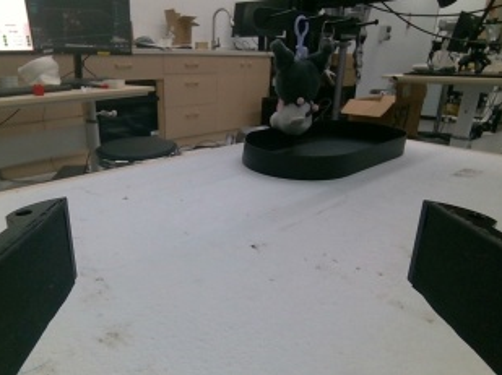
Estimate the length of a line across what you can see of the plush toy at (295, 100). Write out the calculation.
Real size ≈ 11.1 cm
Edge pixels: (291, 134), (300, 59)
Size in the image = √((300 - 291)² + (134 - 59)²) = 76 px
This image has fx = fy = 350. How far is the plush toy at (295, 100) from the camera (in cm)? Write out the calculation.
Depth = focal length × real size / size in the image = 350 × 11.1 / 76 = 51.1 cm
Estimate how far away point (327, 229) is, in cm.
29.9
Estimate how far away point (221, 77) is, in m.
3.096
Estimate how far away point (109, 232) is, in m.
0.295
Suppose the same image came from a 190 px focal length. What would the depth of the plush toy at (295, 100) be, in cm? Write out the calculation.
Depth = focal length × real size / size in the image = 190 × 11.1 / 76 = 27.8 cm
